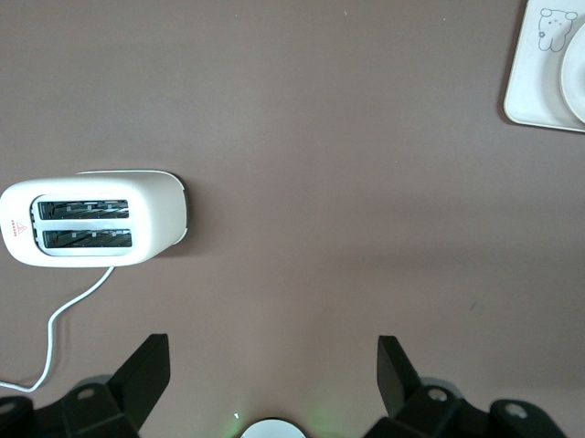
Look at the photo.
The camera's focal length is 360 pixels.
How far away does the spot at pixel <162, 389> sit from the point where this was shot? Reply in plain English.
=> It's about 5.7 in away.
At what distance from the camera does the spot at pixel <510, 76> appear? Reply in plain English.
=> About 23.5 in.
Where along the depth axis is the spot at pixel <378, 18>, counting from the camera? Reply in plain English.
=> Around 23.1 in.
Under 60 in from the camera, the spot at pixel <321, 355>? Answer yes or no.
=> yes
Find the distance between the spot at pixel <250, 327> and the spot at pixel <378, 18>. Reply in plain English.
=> It comes to 23.5 in.
